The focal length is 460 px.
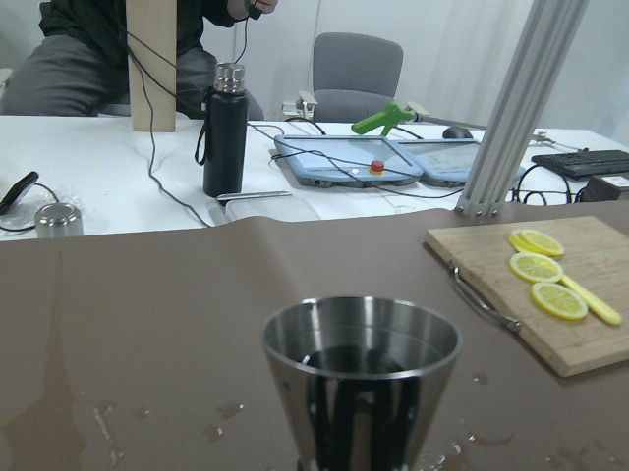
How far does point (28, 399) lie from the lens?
1.046ft

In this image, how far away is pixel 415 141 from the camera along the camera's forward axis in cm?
119.5

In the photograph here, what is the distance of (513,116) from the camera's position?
60.2 centimetres

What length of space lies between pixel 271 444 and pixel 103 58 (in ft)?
3.997

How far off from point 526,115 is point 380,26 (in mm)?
2143

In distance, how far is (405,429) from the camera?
0.647 ft

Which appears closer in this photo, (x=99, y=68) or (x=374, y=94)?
(x=99, y=68)

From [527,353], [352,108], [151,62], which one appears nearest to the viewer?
[527,353]

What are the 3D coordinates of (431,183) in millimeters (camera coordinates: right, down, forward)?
(263, -122, 1030)

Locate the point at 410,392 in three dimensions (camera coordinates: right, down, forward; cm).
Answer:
(4.0, 6.4, 19.0)

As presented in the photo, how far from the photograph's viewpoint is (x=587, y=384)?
1.390ft

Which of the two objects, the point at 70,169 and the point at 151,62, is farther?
the point at 151,62

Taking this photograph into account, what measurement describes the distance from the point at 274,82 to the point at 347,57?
527 mm

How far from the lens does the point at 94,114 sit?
1.200 m

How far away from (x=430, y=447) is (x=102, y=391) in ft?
0.807

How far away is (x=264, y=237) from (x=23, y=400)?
287 millimetres

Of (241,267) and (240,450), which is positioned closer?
(240,450)

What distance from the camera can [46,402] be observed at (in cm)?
32.0

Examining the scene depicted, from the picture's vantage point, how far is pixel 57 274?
1.421 feet

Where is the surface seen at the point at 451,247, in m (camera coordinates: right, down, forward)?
(0.169, 0.012, 0.565)

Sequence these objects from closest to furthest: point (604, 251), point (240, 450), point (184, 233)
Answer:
point (240, 450)
point (184, 233)
point (604, 251)

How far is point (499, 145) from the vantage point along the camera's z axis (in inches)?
24.52

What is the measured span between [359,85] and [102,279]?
191.0 centimetres
